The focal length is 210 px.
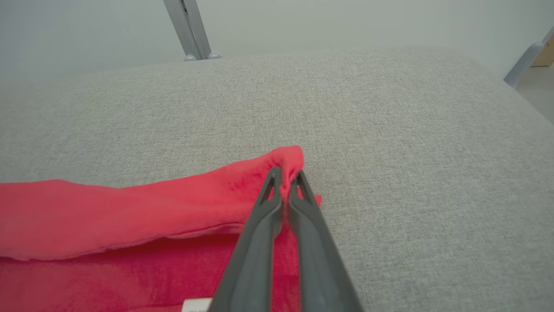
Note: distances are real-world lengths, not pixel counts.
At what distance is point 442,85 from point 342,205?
0.215 metres

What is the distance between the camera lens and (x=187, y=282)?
0.128 metres

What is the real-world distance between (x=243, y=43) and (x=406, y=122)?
50.3 centimetres

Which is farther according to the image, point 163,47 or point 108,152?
point 163,47

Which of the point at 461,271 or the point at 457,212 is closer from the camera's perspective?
the point at 461,271

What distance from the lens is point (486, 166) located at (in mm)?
182

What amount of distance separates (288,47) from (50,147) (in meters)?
0.540

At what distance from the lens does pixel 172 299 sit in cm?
12.4

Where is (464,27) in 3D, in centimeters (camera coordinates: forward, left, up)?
(54.7, -50.0, 33.9)

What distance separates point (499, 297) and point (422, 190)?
79mm

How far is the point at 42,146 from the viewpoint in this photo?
0.215 metres

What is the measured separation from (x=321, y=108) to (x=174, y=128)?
0.156m

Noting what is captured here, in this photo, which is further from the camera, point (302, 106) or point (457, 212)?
point (302, 106)

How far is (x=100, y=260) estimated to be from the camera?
13.5cm

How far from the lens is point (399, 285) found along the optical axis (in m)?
0.132

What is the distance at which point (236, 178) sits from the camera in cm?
15.4

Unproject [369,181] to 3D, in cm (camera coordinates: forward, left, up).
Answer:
(17.4, -7.6, -2.2)

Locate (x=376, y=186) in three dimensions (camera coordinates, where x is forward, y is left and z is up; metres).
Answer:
(0.172, -0.080, -0.025)

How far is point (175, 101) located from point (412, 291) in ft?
0.913

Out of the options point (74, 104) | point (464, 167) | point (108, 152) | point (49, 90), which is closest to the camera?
point (464, 167)

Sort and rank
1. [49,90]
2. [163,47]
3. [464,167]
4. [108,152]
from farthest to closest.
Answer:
[163,47] > [49,90] > [108,152] > [464,167]

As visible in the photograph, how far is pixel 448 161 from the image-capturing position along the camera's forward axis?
185 mm

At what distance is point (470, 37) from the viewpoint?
1.850 feet
